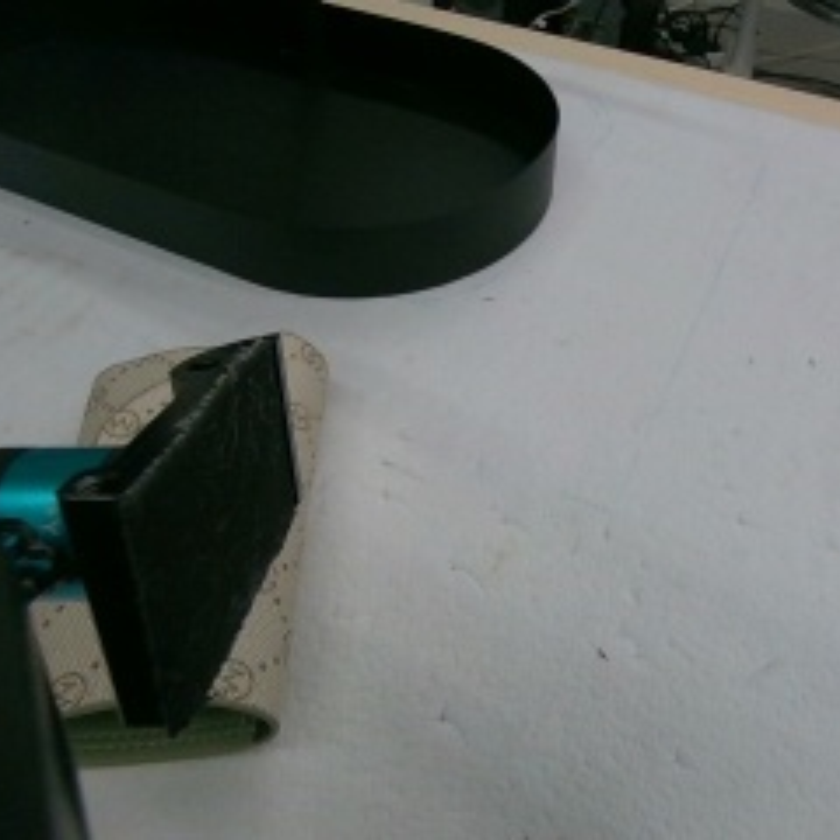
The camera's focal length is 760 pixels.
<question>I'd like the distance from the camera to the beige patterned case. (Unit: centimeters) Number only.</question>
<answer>16.4</answer>
